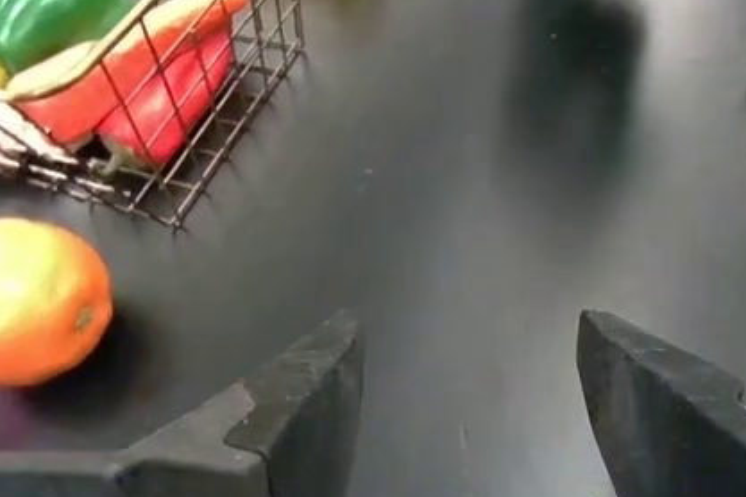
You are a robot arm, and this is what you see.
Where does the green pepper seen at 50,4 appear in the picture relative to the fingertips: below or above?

Above.

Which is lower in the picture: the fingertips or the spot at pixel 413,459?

The spot at pixel 413,459.

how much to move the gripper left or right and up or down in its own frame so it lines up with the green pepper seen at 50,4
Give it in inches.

8.5 in to the left, then 2.6 in up.

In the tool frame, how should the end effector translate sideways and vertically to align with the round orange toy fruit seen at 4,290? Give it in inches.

6.7 in to the left, then 1.6 in down.

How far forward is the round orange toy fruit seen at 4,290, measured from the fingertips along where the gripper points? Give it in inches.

4.1 in.

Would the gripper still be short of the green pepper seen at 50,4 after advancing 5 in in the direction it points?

Yes.

